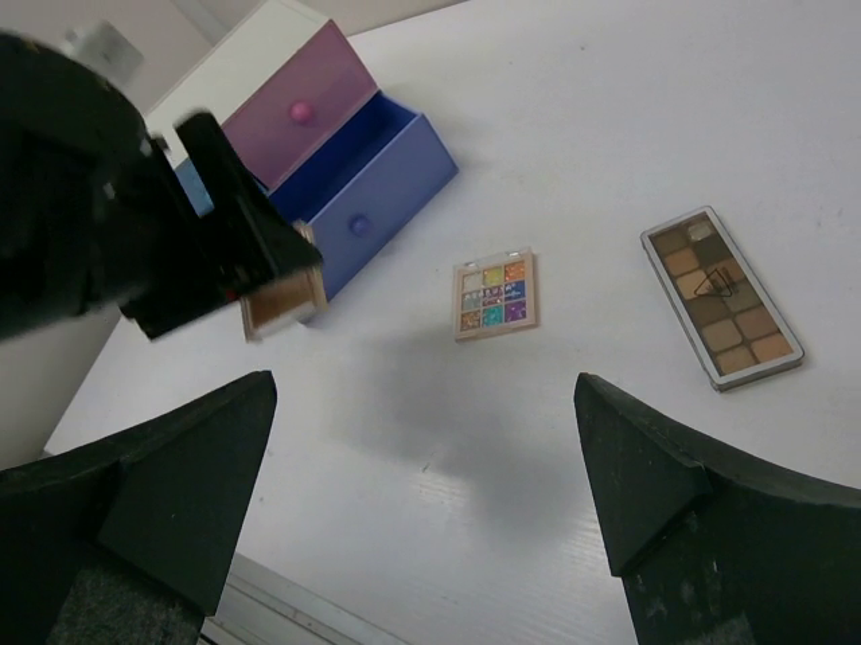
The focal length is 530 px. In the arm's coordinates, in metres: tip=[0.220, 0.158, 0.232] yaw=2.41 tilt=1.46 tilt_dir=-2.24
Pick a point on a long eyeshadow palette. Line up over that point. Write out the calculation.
Long eyeshadow palette: at (743, 341)
Going straight down, the gripper lands at: (615, 527)
Offset right in the image: about 0.096 m
Offset up in the image: about 0.098 m
Image right, in the arm's axes = (cos(yaw), sin(yaw)) = (cos(2.41), sin(2.41)) = (-0.744, 0.668)
Image up, in the arm's axes = (-sin(yaw), cos(yaw)) = (-0.668, -0.744)
Move = offset right * image right + offset up * image up = 0.096 * (-0.744, 0.668) + 0.098 * (-0.668, -0.744) = (-0.137, -0.009) m
Target = tip + move = (0.220, 0.158) + (-0.137, -0.009) = (0.083, 0.149) m
Length of the move = sqrt((-0.137)^2 + (-0.009)^2) = 0.137 m
Lined up already (within 0.02 m)? 0.137 >= 0.02, so no
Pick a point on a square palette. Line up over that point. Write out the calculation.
Square palette: at (494, 288)
Going straight down, the gripper lands at: (615, 527)
Offset right in the image: about -0.065 m
Offset up in the image: about 0.194 m
Image right, in the arm's axes = (cos(yaw), sin(yaw)) = (cos(2.41), sin(2.41)) = (-0.744, 0.668)
Image up, in the arm's axes = (-sin(yaw), cos(yaw)) = (-0.668, -0.744)
Move = offset right * image right + offset up * image up = -0.065 * (-0.744, 0.668) + 0.194 * (-0.668, -0.744) = (-0.081, -0.188) m
Target = tip + move = (0.220, 0.158) + (-0.081, -0.188) = (0.139, -0.030) m
Length of the move = sqrt((-0.081)^2 + (-0.188)^2) = 0.205 m
Lined up already (within 0.02 m)? 0.205 >= 0.02, so no
